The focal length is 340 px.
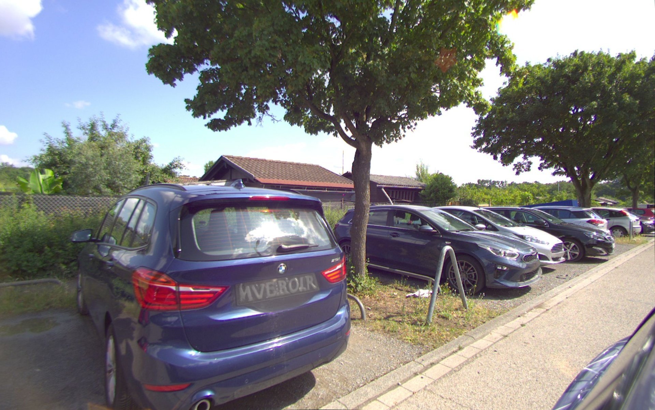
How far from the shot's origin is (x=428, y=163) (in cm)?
5263

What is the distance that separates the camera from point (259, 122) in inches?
251

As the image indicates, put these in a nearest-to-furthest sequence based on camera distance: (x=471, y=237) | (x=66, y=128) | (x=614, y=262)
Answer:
1. (x=471, y=237)
2. (x=614, y=262)
3. (x=66, y=128)

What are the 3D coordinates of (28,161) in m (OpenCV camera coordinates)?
(-12.32, -1.58, 14.15)

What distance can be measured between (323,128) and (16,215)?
611 cm

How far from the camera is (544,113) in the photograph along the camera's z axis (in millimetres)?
13866

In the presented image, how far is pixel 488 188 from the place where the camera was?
113 ft

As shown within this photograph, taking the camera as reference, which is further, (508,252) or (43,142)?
(43,142)

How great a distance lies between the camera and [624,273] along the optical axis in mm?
7377

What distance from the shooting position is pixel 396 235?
266 inches

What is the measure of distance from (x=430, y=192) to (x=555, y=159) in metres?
6.13

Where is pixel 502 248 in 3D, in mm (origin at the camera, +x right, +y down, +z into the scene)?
(2866, 728, 5411)

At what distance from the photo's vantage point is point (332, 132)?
5623 mm

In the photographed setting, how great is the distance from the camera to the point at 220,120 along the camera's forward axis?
17.9 ft

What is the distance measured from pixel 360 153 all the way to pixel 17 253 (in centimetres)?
630

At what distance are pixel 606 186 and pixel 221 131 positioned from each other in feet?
58.6

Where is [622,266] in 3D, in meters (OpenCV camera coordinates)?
(7.29, 1.53, 8.24)

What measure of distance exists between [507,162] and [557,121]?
507 cm

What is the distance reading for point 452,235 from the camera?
19.7 feet

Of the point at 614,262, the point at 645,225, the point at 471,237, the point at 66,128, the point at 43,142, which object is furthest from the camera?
the point at 645,225

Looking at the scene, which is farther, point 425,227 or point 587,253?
point 587,253

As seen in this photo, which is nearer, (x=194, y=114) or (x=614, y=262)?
(x=194, y=114)

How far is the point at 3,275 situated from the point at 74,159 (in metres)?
7.04
